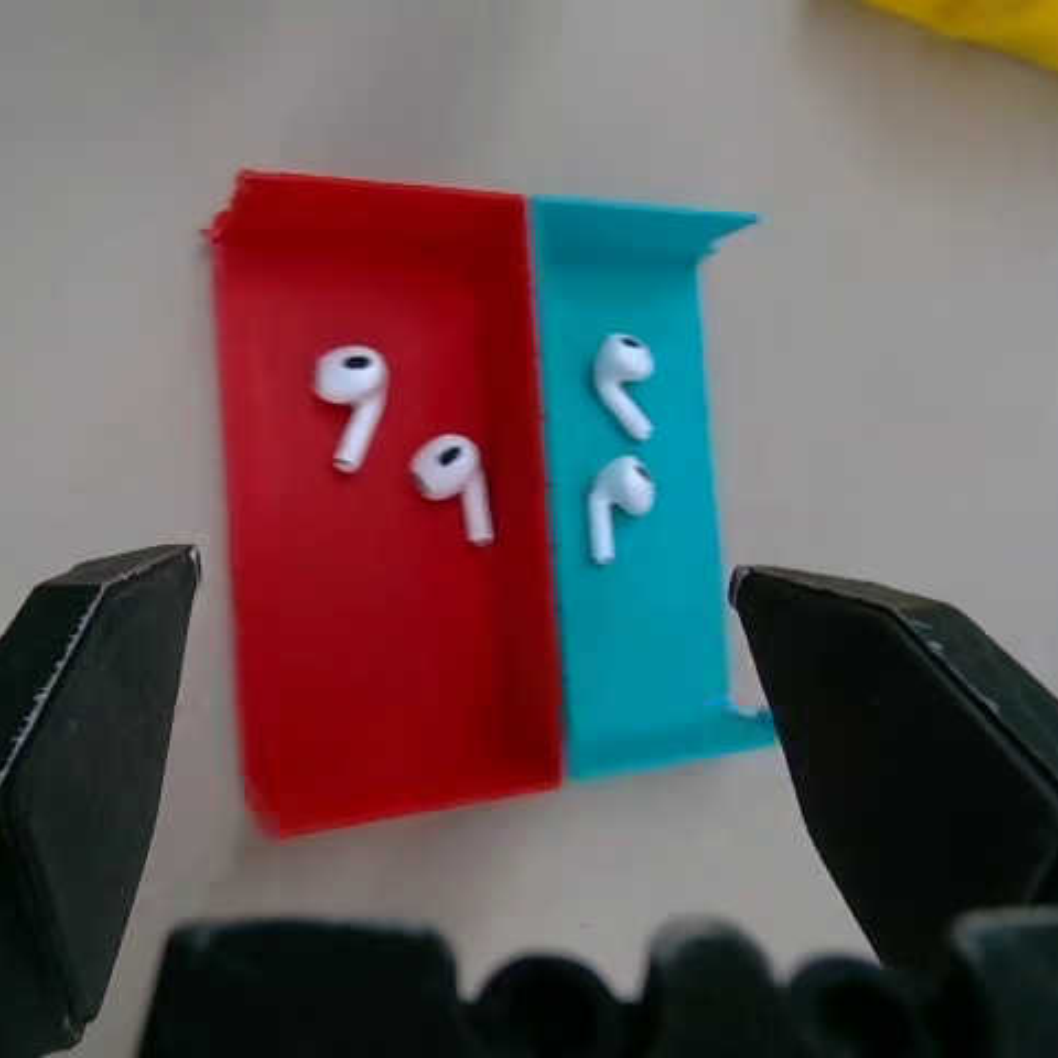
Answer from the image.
- true width of the red tray seen at x=400, y=682 (cm): 8.0
- the red tray seen at x=400, y=682 span (cm): 15.0
- the red tray seen at x=400, y=682 camera depth (cm): 23.0
